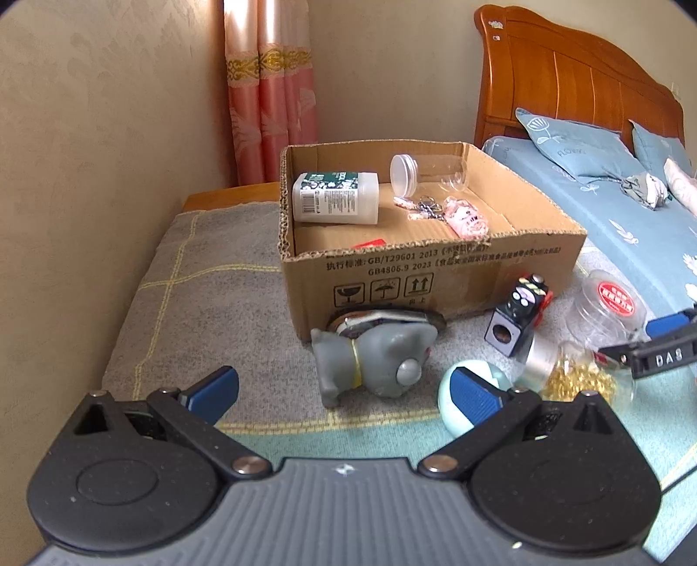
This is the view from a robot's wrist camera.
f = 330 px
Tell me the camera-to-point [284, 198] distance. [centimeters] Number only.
25.5

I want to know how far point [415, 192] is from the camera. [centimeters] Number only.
38.9

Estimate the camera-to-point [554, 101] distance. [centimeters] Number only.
100.8

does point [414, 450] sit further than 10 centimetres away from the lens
yes

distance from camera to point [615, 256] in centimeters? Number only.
56.9

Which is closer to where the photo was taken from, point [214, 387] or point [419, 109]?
point [214, 387]

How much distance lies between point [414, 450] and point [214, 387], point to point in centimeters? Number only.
12.7

